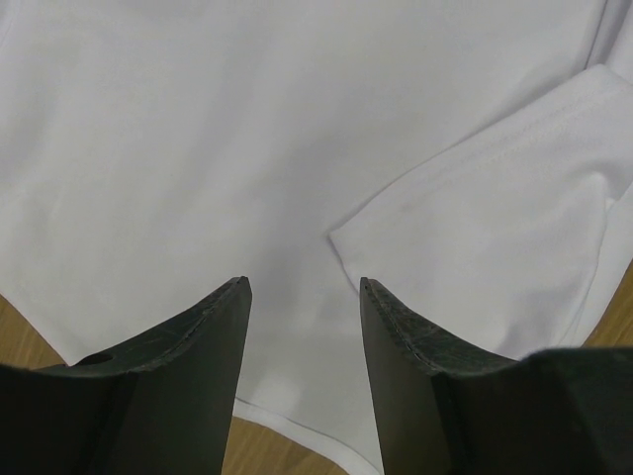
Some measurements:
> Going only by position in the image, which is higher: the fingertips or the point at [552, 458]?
The fingertips.
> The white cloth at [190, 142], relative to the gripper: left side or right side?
Left.
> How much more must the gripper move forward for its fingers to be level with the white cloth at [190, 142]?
Around 85 mm.
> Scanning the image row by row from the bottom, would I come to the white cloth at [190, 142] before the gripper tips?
No.
